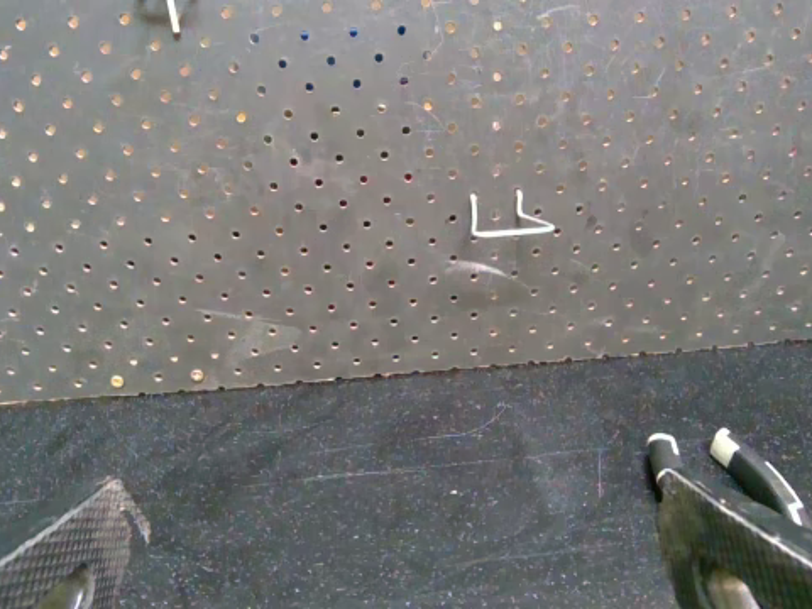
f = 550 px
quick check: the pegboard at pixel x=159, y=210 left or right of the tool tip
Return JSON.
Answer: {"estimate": "left"}
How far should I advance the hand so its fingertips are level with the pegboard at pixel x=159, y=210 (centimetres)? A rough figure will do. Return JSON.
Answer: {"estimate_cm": 23}
